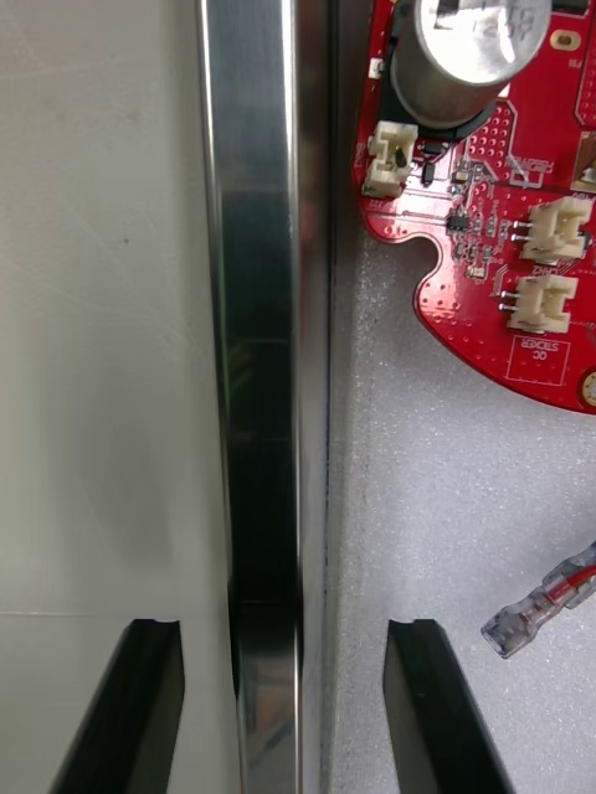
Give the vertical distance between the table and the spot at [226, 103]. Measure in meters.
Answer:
It's 0.030 m up.
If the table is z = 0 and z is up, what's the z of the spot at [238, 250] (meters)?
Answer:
It's 0.030 m up.
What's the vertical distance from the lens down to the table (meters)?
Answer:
It's 0.095 m up.
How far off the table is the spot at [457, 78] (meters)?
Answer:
Its height is 0.027 m.
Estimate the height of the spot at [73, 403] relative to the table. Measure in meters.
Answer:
It's 0.000 m up.
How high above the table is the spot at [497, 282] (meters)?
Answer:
It's 0.016 m up.
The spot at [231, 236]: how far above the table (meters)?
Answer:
It's 0.030 m up.
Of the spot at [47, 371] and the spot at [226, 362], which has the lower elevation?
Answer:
The spot at [47, 371] is lower.
